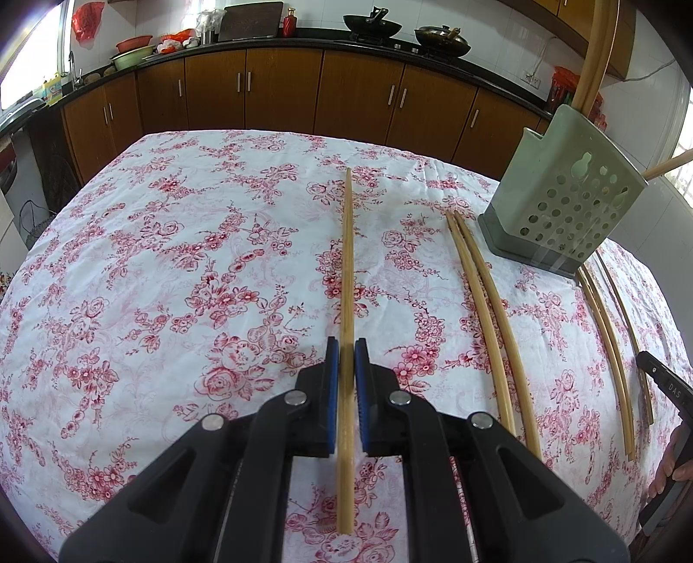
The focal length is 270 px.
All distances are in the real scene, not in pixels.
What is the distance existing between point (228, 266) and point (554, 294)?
26.8cm

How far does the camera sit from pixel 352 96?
1.056 m

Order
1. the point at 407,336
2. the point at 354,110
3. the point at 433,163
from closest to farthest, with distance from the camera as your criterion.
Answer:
1. the point at 407,336
2. the point at 433,163
3. the point at 354,110

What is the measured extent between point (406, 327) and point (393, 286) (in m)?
0.029

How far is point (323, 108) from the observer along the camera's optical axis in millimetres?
1112

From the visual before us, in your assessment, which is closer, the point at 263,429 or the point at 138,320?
the point at 263,429

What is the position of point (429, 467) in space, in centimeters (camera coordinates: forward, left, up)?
(5.0, -2.0, -4.4)

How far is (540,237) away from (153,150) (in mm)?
437

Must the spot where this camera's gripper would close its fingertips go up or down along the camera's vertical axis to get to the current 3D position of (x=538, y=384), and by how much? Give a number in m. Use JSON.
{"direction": "down", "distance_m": 0.032}

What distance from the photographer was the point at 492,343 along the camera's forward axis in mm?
144

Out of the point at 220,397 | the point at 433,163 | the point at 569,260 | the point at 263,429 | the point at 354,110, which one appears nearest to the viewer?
the point at 263,429

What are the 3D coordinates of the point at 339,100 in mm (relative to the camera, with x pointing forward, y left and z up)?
(1076, 27, 884)

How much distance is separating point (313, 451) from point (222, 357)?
7.4 cm

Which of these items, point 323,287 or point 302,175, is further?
point 302,175

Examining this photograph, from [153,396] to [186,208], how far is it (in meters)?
0.145

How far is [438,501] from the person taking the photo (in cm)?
4.0

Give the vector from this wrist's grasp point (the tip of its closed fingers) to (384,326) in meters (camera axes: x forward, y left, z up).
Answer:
(0.015, -0.022, 0.011)

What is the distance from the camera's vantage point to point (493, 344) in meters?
0.144

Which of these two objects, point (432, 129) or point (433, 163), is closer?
point (433, 163)

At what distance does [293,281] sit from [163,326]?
0.080 metres

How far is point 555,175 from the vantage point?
13.8 centimetres

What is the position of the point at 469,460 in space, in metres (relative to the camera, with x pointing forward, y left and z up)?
(0.057, -0.035, -0.050)

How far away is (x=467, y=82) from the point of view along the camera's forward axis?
2.984ft

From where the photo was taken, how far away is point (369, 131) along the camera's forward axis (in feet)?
3.930

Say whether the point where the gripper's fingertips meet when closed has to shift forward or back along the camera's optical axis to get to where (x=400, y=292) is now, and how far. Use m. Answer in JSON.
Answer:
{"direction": "forward", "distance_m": 0.031}

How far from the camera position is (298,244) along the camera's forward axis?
0.569ft

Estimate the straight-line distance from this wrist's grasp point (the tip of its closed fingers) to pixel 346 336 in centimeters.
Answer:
0.8
